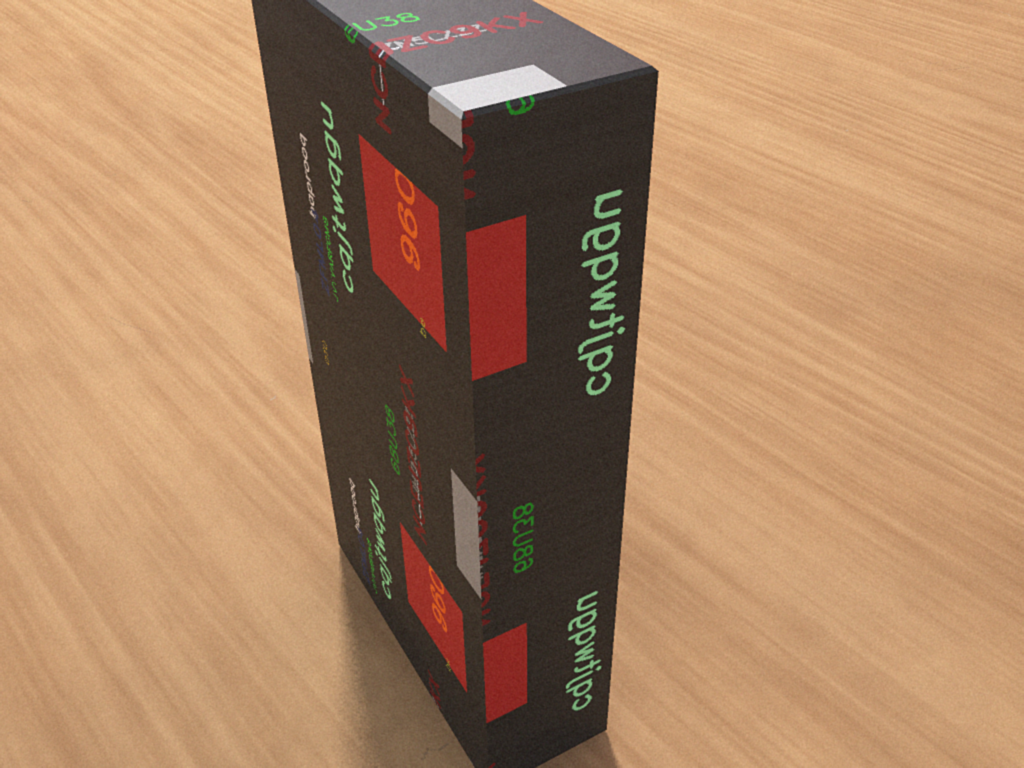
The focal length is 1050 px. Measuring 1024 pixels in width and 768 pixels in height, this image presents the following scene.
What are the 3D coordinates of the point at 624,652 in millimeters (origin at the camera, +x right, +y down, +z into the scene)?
(32, 75, 295)

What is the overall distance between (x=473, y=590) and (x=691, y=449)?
0.160 meters

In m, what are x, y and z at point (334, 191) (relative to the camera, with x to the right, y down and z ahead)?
(-0.036, -0.039, 0.215)

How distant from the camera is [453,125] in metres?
0.154

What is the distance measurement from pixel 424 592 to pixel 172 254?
0.272 metres

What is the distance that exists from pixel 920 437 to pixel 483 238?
251 mm

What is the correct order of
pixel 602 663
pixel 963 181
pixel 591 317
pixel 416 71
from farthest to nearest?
pixel 963 181, pixel 602 663, pixel 591 317, pixel 416 71

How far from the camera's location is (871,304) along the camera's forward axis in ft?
1.412

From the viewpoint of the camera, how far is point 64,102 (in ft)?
1.971

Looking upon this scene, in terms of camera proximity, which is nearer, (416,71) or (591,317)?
(416,71)

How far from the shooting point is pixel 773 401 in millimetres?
382

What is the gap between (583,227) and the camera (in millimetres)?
175

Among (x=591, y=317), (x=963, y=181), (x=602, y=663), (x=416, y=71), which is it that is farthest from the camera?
(x=963, y=181)

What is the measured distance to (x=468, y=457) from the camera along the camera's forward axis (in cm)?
19.5

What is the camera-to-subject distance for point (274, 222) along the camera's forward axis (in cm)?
48.9

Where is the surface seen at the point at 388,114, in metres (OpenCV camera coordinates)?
(-0.021, -0.045, 0.175)

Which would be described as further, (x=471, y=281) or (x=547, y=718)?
(x=547, y=718)

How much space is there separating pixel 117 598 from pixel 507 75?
8.66 inches

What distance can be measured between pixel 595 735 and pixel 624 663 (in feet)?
0.083

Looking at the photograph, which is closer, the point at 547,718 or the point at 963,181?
the point at 547,718

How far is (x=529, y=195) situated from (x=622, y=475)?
7.4 cm

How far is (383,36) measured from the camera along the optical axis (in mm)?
176

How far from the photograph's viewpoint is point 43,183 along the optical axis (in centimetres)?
52.2
